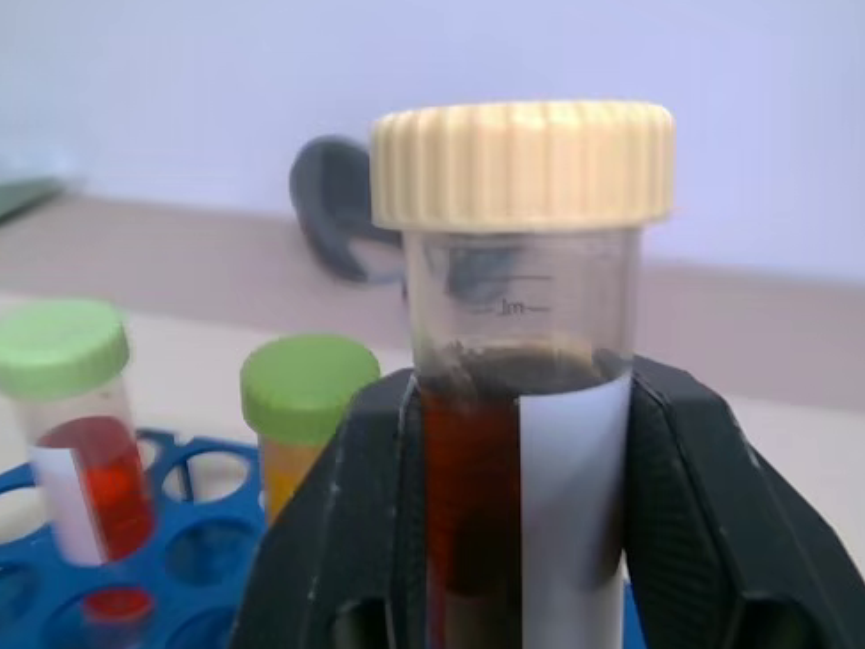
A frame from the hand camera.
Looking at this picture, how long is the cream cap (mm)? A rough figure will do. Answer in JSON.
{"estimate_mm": 32}
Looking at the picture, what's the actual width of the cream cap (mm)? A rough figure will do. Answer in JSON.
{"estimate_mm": 12}
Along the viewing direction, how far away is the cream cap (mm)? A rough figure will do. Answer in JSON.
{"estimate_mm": 69}
